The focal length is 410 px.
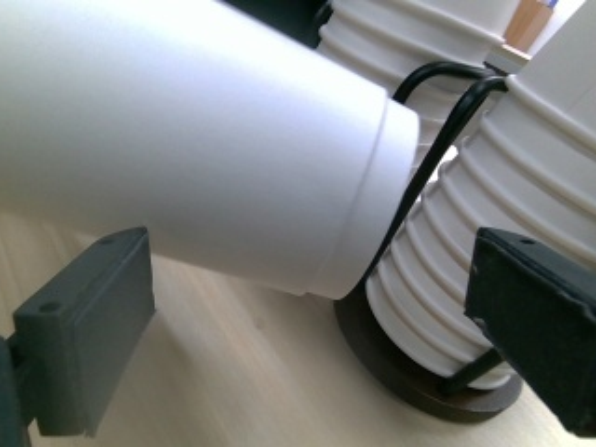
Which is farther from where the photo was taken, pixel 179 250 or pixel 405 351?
pixel 405 351

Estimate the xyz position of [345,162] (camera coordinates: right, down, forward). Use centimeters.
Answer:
(1.1, -1.4, 9.8)

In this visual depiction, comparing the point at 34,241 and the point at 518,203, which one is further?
the point at 34,241

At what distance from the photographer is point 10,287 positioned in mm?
155

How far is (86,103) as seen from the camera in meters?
0.087

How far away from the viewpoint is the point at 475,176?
0.163 metres

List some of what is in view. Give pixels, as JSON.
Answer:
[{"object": "wire holder", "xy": [455, 121]}]

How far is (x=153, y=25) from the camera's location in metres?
0.090

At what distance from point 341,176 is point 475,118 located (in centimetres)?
12.5

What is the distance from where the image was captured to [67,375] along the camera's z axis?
5.9 centimetres

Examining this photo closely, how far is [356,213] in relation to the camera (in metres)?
0.101

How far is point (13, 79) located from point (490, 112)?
0.164 metres

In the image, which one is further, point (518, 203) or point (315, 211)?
point (518, 203)

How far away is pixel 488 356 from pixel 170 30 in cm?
16.7

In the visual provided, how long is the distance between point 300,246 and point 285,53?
49mm

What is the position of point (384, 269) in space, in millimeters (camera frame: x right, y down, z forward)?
(43, 23, 203)

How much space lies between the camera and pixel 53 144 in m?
0.089

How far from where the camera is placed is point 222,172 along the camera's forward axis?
0.095m
